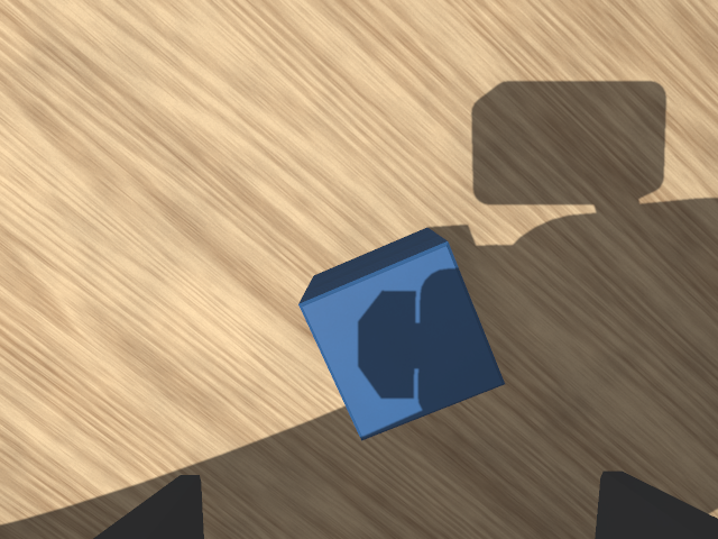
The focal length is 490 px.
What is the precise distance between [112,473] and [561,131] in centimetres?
29.3

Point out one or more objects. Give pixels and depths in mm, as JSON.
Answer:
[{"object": "block", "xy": [399, 332], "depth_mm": 188}]

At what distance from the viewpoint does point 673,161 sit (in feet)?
0.773

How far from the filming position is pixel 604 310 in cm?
24.9

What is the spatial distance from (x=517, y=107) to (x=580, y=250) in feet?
0.253

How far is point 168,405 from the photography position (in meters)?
0.260

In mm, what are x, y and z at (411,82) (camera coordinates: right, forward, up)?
(25, 230, 88)

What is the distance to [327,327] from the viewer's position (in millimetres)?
187

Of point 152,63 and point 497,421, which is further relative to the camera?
point 497,421

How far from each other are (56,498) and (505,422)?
0.249m

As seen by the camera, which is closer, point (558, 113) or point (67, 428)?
point (558, 113)

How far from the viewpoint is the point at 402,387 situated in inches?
7.54

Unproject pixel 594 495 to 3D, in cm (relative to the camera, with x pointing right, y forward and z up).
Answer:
(12.8, 26.7, -12.4)

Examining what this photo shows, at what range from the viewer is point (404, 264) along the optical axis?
0.183m

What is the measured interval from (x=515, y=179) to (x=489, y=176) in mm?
13

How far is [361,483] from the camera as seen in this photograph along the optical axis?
10.50 inches

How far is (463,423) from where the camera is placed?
260 mm
